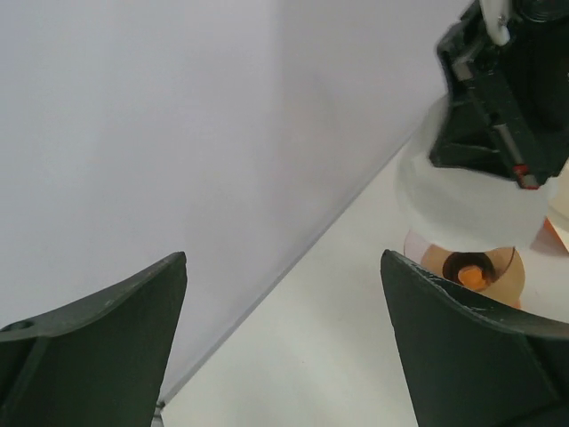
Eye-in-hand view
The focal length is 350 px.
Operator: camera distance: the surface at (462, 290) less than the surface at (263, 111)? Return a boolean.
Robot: true
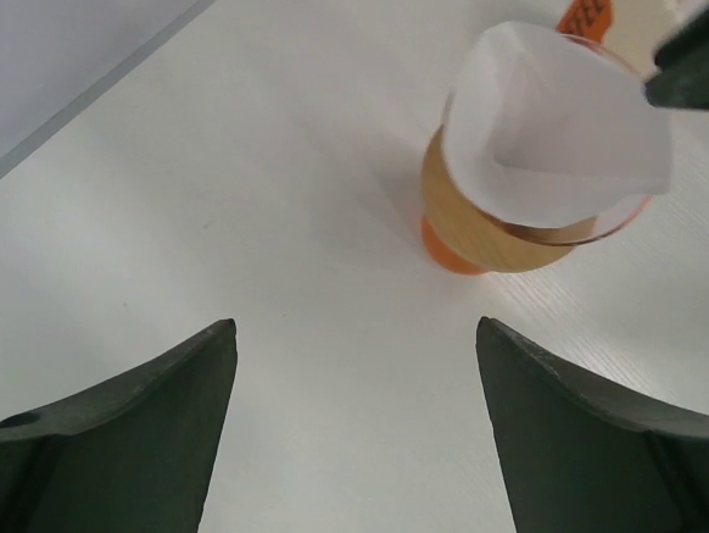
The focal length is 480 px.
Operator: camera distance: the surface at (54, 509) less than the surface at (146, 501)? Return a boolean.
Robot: true
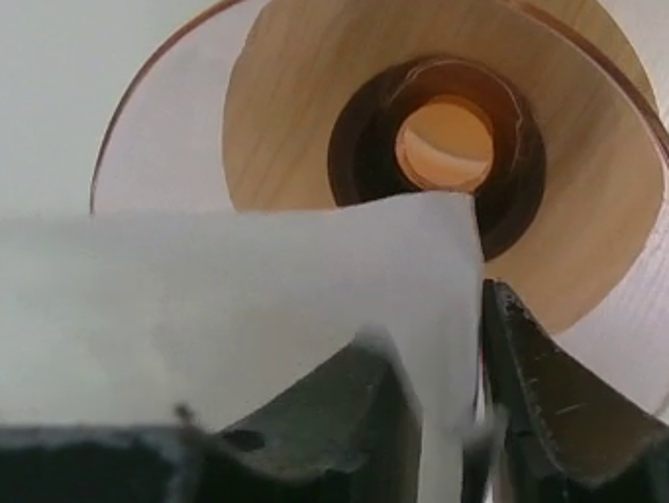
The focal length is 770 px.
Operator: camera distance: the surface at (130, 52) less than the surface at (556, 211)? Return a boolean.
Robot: false
